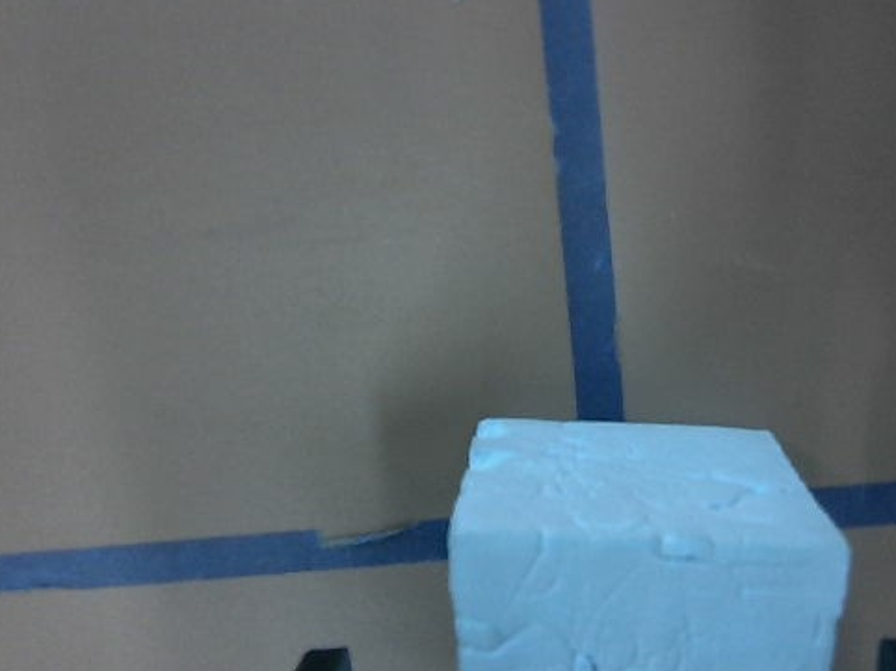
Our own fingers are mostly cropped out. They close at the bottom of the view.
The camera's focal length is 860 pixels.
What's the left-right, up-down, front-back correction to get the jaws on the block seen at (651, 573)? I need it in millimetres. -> It needs 4 mm right, 29 mm up and 31 mm back.
